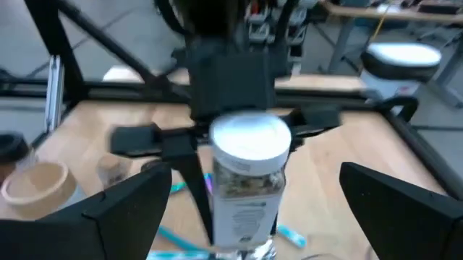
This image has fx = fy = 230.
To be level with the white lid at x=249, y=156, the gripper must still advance 0.013 metres.
